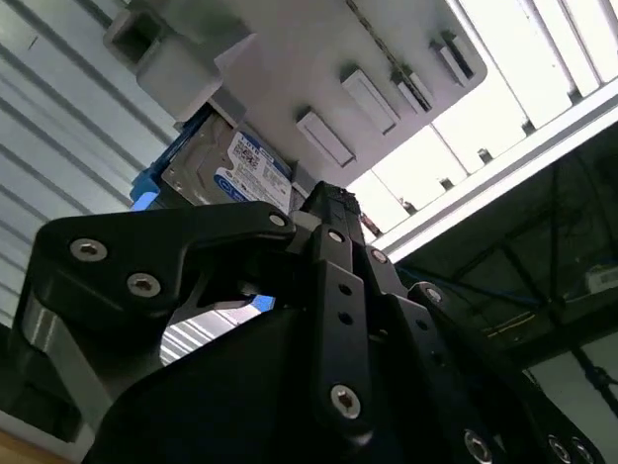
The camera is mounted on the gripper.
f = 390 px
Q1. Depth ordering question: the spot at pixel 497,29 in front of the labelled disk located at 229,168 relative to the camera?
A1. No

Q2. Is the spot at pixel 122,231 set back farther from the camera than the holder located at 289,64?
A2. No

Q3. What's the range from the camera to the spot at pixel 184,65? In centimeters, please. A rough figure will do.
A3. It's 17 centimeters away.

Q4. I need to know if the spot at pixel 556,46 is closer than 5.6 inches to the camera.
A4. No

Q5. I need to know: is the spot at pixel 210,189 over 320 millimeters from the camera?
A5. No

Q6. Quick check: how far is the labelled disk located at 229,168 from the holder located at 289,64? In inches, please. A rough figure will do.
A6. 4 inches

